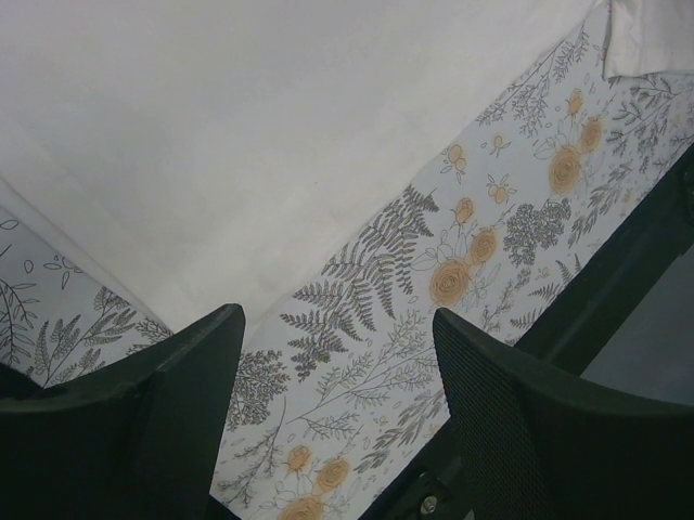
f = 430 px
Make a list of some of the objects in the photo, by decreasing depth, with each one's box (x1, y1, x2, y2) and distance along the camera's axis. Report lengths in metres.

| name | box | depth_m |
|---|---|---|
| white cloth | [605, 0, 694, 78] | 0.368 |
| white cloth | [0, 0, 602, 329] | 0.223 |

